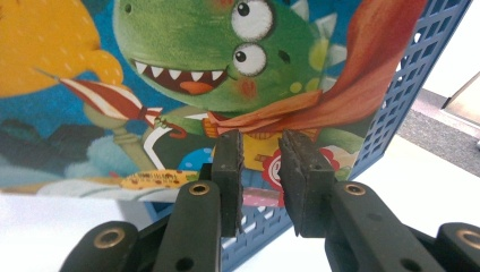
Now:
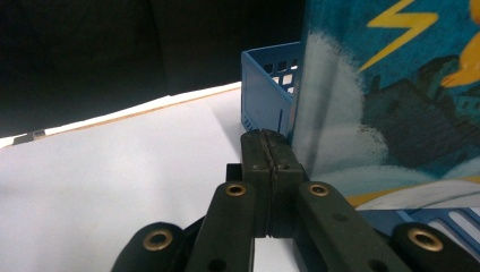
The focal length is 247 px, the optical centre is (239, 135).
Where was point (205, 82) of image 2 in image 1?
hidden
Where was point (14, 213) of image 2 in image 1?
out of view
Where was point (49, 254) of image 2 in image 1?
out of view
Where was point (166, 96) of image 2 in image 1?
hidden
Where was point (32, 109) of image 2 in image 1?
out of view
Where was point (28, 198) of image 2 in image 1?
out of view
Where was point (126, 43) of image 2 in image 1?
hidden
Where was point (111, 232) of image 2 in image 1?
out of view
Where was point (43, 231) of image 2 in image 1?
out of view
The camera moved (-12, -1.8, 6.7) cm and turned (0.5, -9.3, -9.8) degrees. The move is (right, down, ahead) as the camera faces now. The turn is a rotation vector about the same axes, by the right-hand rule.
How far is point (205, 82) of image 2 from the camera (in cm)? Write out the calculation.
Match in image 1: hidden, so can't triangulate
Estimated depth ~ 115.0 cm
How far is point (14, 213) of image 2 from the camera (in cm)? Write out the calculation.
Match in image 1: out of view, so can't triangulate
Estimated depth ~ 20.8 cm
